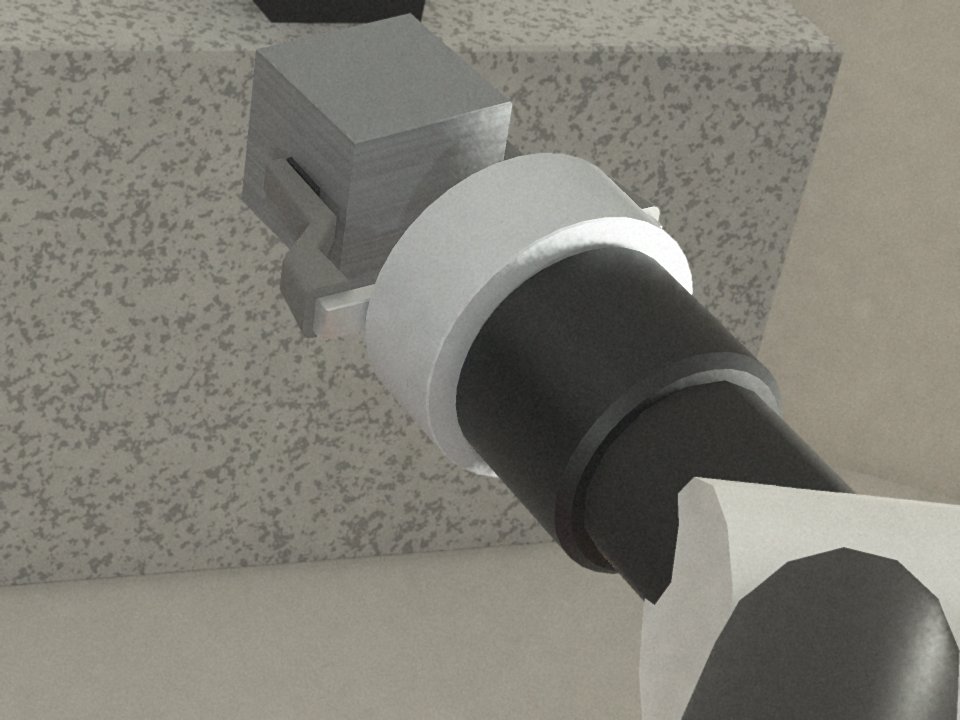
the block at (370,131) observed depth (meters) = 0.84
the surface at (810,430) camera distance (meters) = 3.41
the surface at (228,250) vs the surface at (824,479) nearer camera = surface at (824,479)
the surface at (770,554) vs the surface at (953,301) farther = surface at (953,301)
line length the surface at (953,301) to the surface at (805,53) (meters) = 0.46
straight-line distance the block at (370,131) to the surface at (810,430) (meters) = 2.60
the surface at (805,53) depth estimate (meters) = 2.96
